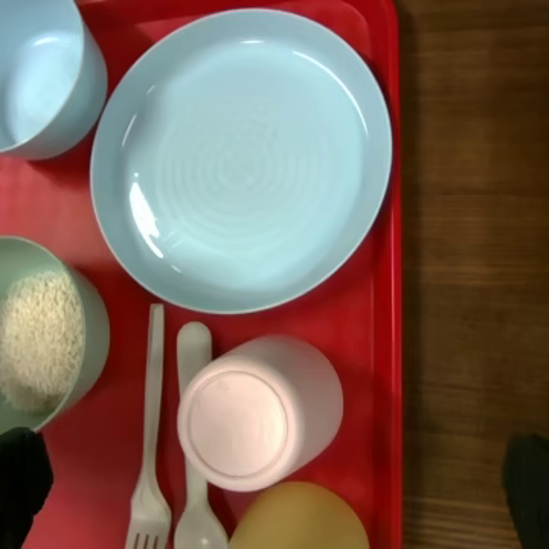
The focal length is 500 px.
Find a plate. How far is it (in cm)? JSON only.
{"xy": [241, 157], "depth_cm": 31.1}
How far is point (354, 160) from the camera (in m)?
0.29
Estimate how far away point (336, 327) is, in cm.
28.7
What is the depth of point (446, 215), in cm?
28.4
